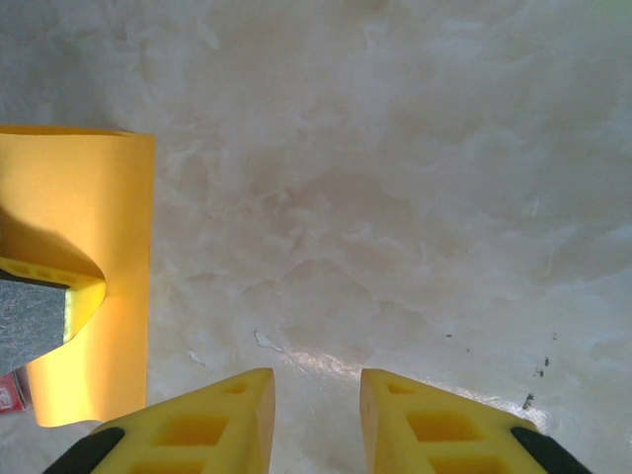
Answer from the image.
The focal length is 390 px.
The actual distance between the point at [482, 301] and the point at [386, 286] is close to 3.6 cm.
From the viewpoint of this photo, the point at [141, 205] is 22.2 cm away.
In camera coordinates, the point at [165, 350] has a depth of 22.8 cm.
